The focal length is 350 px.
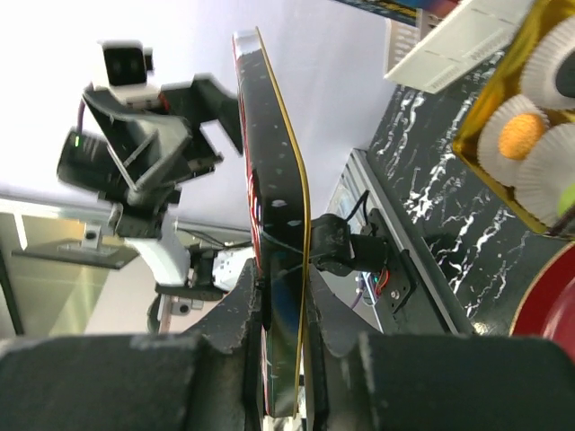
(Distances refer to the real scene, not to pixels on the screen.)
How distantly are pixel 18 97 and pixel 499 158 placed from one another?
2.714 feet

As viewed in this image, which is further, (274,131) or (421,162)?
(421,162)

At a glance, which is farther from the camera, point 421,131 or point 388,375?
point 421,131

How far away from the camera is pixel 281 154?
10.2 centimetres

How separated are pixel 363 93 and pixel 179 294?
0.550m

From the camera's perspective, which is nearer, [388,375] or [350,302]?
[388,375]

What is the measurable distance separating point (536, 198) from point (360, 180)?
1.445 feet

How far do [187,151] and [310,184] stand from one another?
0.548m

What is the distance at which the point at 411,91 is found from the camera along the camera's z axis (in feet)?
2.010

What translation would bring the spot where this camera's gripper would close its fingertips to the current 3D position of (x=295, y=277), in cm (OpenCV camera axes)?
(0.3, -0.2, -4.3)

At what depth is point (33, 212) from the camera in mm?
830

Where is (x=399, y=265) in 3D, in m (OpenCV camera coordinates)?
(0.171, 0.073, 0.555)

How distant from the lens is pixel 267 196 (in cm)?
9.4

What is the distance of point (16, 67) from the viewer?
640 millimetres

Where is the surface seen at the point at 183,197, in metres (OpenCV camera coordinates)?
(-0.264, -0.053, 0.867)

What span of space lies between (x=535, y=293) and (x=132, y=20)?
71.2 cm

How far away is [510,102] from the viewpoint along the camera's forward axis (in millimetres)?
374

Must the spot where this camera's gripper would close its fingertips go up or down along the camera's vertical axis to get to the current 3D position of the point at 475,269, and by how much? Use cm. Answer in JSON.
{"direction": "down", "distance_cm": 4.0}

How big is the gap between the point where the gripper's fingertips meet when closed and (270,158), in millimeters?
61

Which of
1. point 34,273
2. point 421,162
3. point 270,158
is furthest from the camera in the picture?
point 34,273

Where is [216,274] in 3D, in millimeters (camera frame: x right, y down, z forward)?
(-136, 101, 645)

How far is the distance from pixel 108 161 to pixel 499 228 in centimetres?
43.5

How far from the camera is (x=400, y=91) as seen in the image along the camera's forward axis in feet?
2.140

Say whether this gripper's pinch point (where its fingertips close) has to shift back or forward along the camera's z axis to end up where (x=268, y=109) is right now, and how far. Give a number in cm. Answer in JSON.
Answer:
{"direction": "back", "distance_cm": 3.0}

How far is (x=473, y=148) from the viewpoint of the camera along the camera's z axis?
0.406 m

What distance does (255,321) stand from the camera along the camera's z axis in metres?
0.084

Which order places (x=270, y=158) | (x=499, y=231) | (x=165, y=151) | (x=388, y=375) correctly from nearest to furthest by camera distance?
(x=388, y=375), (x=270, y=158), (x=165, y=151), (x=499, y=231)
